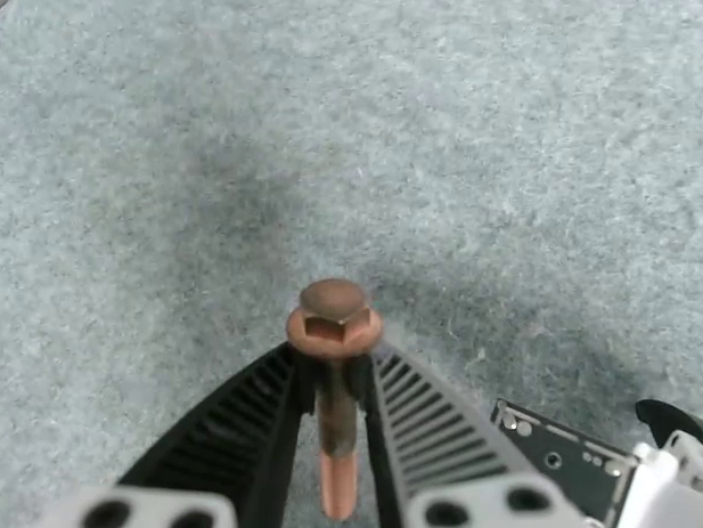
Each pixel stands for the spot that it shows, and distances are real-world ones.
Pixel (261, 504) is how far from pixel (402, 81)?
About 30 cm
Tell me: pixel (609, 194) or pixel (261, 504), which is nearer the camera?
Pixel (261, 504)
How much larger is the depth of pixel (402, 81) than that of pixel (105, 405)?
About 5 cm
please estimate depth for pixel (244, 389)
About 11 cm
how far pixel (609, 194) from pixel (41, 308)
About 33 cm
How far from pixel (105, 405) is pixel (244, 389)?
About 21 cm
